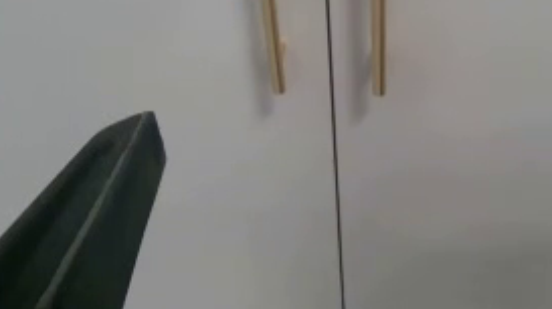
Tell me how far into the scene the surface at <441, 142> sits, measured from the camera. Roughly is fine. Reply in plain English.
The surface at <441, 142> has a depth from the camera of 22 inches.

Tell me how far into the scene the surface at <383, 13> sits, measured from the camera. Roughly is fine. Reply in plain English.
The surface at <383, 13> has a depth from the camera of 18 inches.

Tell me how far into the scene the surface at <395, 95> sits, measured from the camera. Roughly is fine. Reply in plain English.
The surface at <395, 95> has a depth from the camera of 21 inches.

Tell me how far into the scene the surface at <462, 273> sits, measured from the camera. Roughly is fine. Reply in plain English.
The surface at <462, 273> has a depth from the camera of 26 inches.

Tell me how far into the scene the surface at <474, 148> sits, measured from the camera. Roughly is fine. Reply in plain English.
The surface at <474, 148> has a depth from the camera of 22 inches.

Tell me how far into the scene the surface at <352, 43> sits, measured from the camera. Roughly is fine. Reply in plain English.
The surface at <352, 43> has a depth from the camera of 20 inches.

